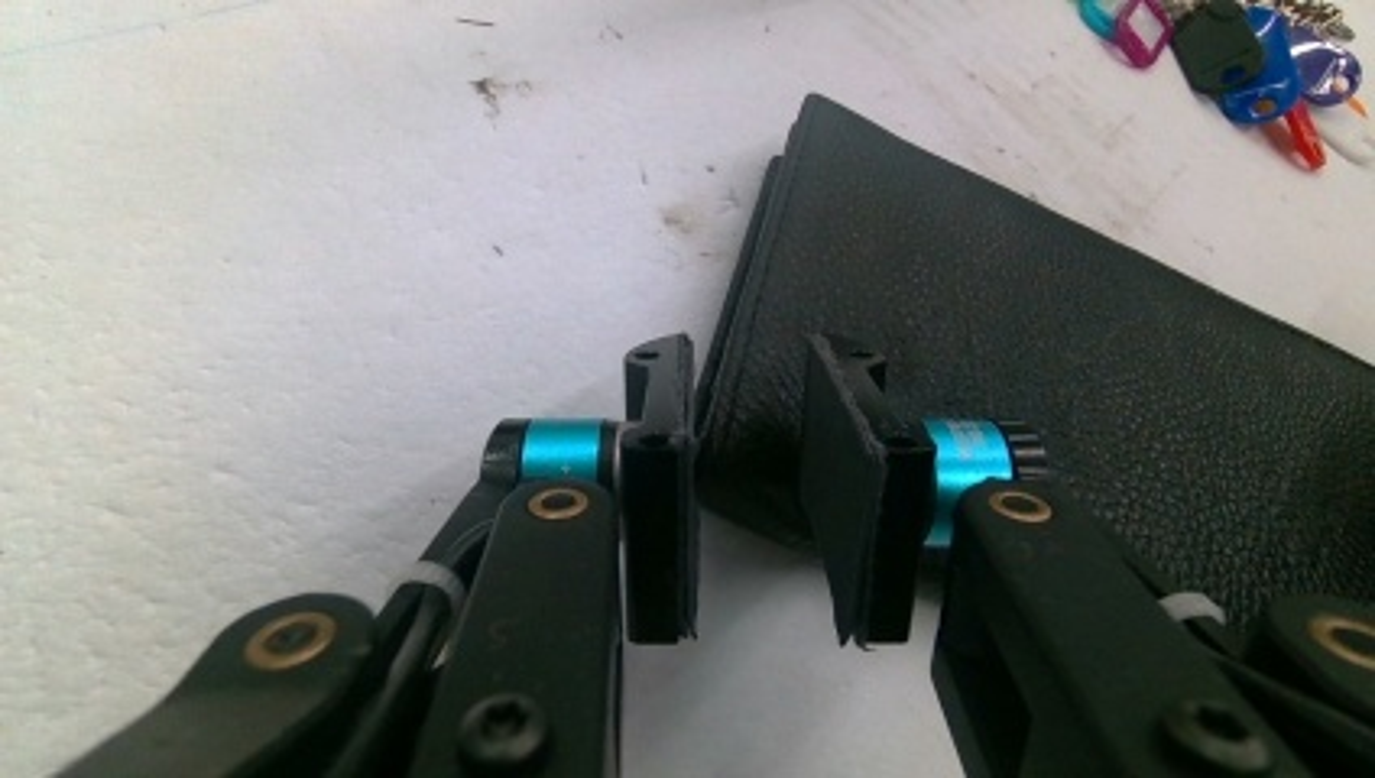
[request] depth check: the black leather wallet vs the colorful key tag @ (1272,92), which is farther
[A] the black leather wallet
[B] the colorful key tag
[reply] B
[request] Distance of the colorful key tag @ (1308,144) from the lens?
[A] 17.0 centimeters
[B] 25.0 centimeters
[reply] B
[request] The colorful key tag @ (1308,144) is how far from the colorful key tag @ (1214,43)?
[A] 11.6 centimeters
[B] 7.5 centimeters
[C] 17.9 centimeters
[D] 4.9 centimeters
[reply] D
